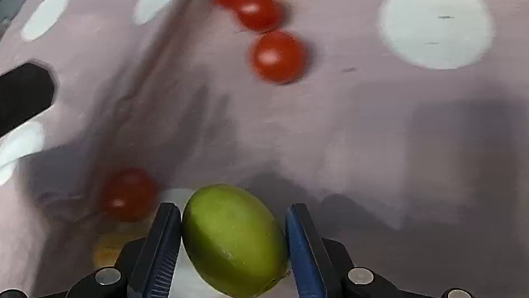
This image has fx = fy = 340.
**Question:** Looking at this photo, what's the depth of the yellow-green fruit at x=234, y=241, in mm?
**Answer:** Somewhere near 106 mm.

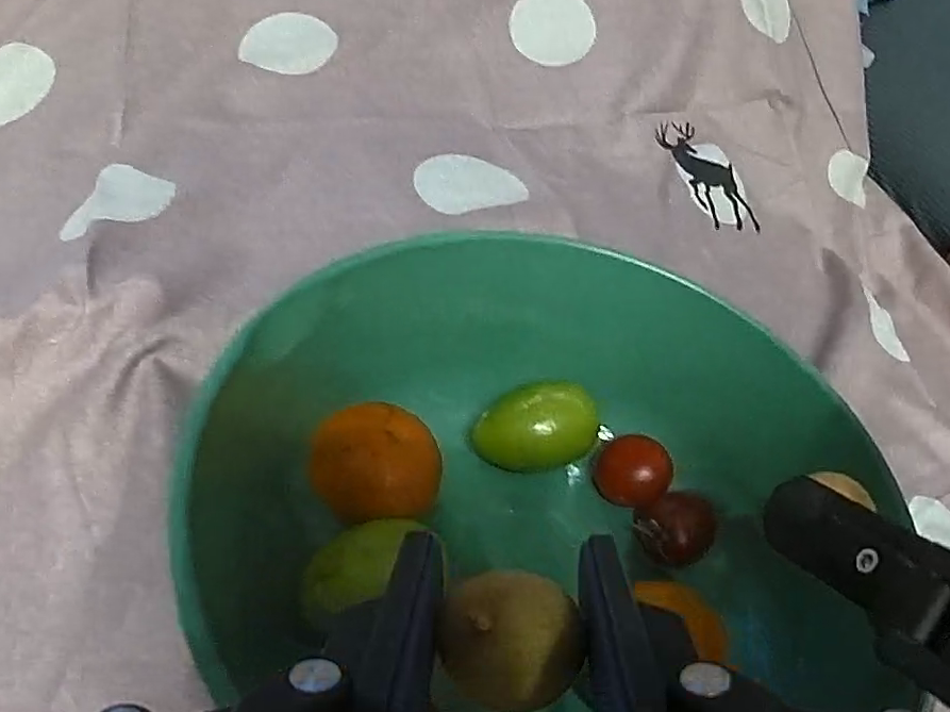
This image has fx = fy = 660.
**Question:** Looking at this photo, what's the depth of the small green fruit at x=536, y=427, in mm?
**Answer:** Somewhere near 233 mm.

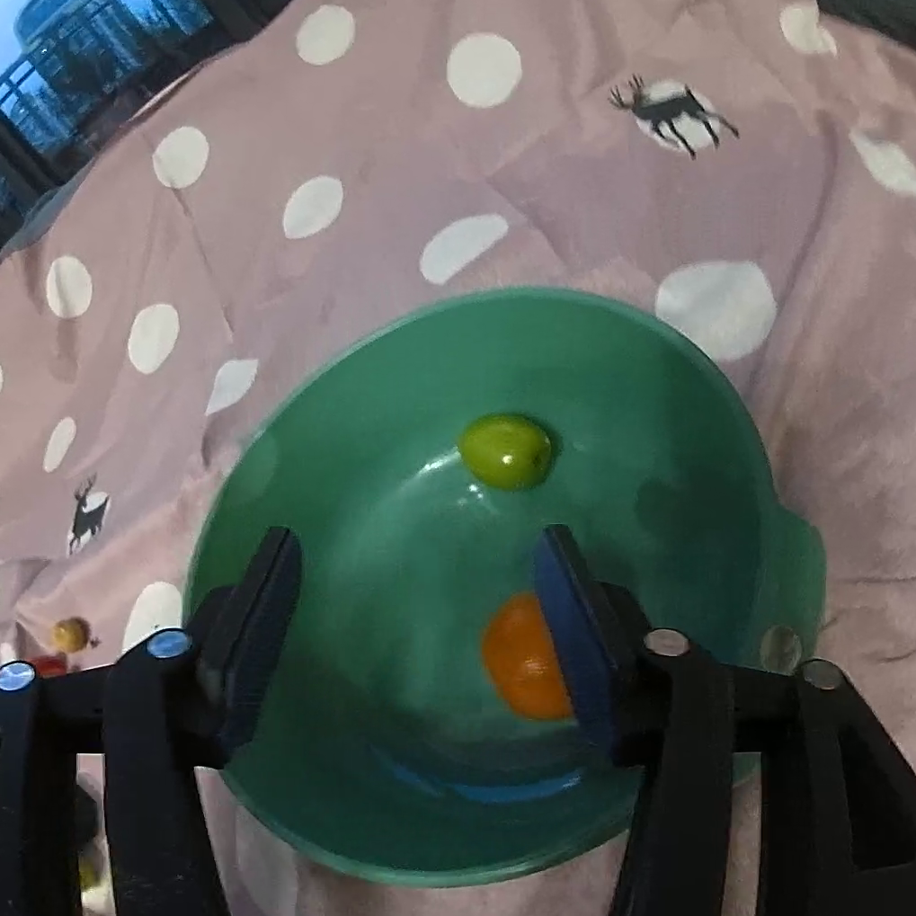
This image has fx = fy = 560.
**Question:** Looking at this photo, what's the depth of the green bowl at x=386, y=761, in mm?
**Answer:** Somewhere near 178 mm.

